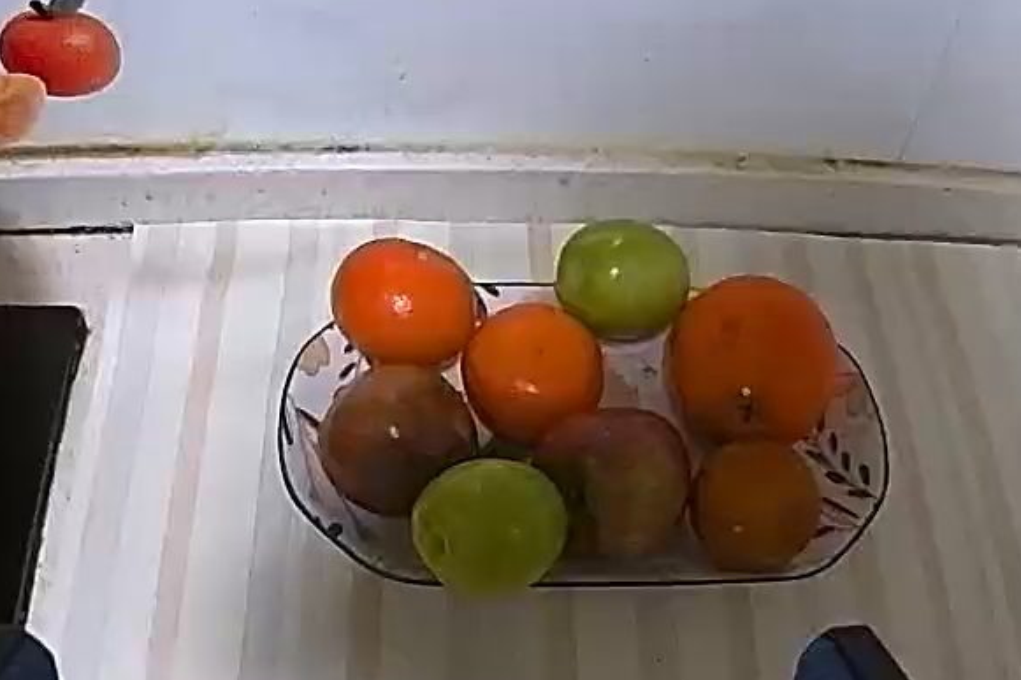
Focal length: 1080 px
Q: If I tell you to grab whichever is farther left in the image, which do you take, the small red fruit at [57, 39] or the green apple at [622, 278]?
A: The small red fruit
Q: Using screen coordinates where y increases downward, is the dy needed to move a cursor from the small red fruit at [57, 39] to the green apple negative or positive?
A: Positive
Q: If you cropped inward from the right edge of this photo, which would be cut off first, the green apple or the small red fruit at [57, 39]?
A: The green apple
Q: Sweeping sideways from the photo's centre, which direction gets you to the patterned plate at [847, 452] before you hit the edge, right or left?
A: Right
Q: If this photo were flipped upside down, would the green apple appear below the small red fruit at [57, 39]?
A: No
